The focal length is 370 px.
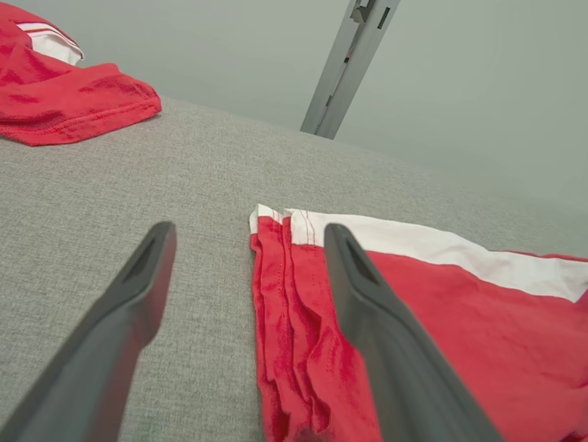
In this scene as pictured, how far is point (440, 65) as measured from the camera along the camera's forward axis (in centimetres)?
71.6

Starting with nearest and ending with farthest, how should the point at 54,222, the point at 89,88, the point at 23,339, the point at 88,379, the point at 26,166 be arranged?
the point at 88,379 → the point at 23,339 → the point at 54,222 → the point at 26,166 → the point at 89,88

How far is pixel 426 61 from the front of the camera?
70.7 centimetres

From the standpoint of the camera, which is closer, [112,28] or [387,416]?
[387,416]

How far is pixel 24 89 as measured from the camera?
0.260 meters

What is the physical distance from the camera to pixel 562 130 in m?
0.840

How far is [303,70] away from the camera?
0.682 m

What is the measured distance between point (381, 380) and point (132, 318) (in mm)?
50

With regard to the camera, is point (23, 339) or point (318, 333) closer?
point (23, 339)

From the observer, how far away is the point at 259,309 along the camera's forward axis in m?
0.206

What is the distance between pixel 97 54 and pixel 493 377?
2.337 ft

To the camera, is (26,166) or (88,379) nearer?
(88,379)

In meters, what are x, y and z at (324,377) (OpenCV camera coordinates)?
(0.014, 0.075, 0.182)

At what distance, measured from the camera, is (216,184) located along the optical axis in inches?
11.10

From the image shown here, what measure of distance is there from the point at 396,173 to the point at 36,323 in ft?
1.227

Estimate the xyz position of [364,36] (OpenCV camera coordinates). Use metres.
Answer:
(0.123, -0.325, 0.664)

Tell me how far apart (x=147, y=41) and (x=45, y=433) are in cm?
69.1

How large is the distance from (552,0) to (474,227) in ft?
1.819

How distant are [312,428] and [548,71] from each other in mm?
848

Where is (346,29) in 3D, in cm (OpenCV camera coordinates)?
(9.1, -33.5, 65.3)

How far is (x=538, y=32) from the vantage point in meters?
0.703

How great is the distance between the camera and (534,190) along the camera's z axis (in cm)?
92.8

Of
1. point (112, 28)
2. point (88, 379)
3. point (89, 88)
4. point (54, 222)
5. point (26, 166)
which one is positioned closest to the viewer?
point (88, 379)
